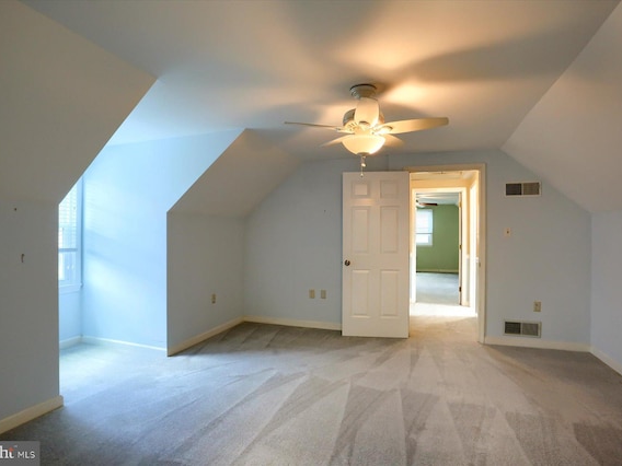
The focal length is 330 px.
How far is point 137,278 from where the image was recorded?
11.8 feet

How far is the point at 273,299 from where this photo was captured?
4.67 m

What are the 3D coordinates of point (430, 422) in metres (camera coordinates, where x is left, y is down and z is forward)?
(-0.81, 1.28, 2.24)

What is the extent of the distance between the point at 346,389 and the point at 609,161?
269cm

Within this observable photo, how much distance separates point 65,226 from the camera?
372 centimetres

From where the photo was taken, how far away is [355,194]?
4143 mm

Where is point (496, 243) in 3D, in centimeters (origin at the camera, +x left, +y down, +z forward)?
(-214, 12, 382)

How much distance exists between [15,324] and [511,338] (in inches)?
180

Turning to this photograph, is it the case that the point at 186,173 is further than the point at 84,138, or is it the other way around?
the point at 186,173

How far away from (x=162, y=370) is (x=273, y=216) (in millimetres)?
2343

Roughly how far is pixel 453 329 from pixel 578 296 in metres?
1.41

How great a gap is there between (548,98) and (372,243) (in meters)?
2.26

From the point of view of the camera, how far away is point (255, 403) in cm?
250

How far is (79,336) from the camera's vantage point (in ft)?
12.7

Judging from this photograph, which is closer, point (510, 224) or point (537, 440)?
point (537, 440)

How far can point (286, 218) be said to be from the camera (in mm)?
4629

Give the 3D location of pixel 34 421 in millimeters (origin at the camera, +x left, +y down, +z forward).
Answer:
(1852, 1266, 2255)

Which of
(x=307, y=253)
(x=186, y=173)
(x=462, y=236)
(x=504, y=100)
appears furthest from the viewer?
(x=462, y=236)

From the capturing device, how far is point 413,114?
277 centimetres

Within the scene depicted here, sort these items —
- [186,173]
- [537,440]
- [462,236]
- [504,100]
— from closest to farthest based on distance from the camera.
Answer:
[537,440]
[504,100]
[186,173]
[462,236]

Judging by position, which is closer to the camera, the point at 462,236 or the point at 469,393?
the point at 469,393

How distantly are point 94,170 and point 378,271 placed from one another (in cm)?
349

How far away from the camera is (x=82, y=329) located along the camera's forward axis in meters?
3.89
